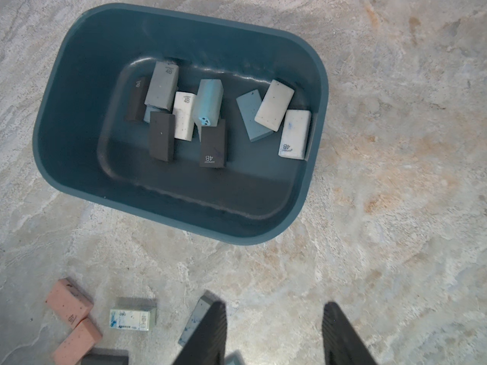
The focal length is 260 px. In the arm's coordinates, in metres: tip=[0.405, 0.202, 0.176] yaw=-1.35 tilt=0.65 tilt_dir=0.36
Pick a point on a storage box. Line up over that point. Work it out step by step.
Storage box: at (69, 119)
Going straight down, the gripper lands at: (294, 258)
Error right in the image ≈ -0.215 m
Error up in the image ≈ 0.122 m
Image right, in the arm's axes = (cos(yaw), sin(yaw)) = (cos(-1.35), sin(-1.35)) = (0.219, -0.976)
Image up, in the arm's axes = (-sin(yaw), cos(yaw)) = (0.976, 0.219)
Move = error right * image right + error up * image up = -0.215 * (0.219, -0.976) + 0.122 * (0.976, 0.219) = (0.072, 0.237) m
Goal = tip + move = (0.405, 0.202) + (0.072, 0.237) = (0.477, 0.439) m
Length of the move = sqrt(0.072^2 + 0.237^2) = 0.248 m
Already lined up (within 0.02 m)? 0.248 >= 0.02, so no
